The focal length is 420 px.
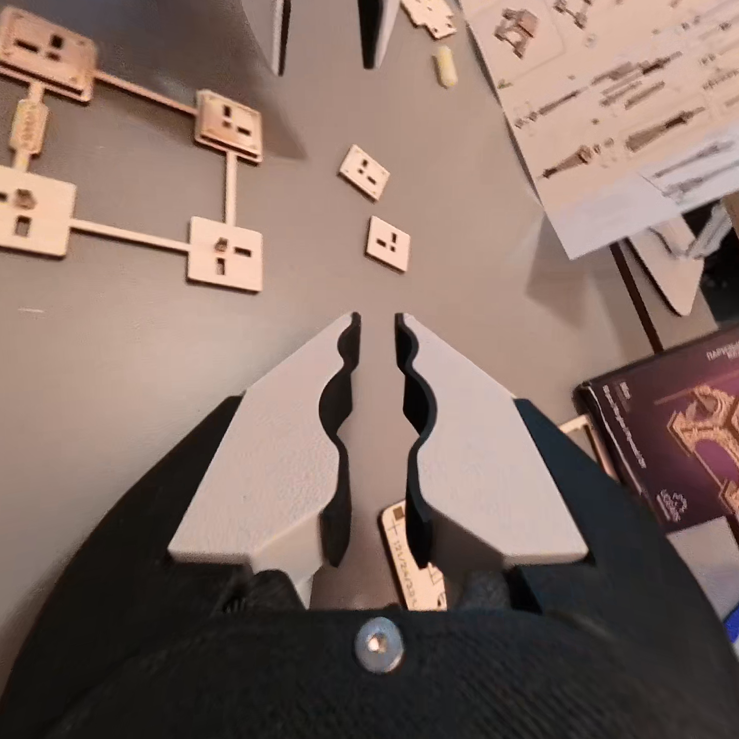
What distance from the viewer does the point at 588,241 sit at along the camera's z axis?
0.776 ft

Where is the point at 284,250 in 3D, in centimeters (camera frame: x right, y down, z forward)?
(-3.4, -4.8, 16.9)

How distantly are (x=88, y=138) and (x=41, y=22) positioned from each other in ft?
0.129

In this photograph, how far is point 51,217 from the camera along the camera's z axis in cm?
12.5

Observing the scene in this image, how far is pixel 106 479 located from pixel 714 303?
1563 mm

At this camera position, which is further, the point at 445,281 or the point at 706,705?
the point at 445,281

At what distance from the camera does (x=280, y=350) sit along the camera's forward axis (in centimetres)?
15.6

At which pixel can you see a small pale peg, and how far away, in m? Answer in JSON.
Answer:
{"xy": [445, 67], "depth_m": 0.266}

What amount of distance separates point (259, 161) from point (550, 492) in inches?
6.48

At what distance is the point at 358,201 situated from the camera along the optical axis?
7.83 inches

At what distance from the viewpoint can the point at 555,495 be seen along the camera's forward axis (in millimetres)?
72

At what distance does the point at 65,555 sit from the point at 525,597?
11.1cm

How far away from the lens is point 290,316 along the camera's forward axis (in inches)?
6.37

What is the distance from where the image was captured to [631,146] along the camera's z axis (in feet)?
0.882

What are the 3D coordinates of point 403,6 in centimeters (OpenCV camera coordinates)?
(2.3, -24.2, 26.8)

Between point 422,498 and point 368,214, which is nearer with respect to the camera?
point 422,498

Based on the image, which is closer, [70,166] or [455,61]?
[70,166]

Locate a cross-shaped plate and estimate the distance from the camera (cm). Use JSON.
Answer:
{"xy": [427, 2], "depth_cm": 28.3}

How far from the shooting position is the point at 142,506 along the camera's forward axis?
7.2 centimetres

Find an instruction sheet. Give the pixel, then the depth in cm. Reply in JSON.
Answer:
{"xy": [661, 45], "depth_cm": 26.3}
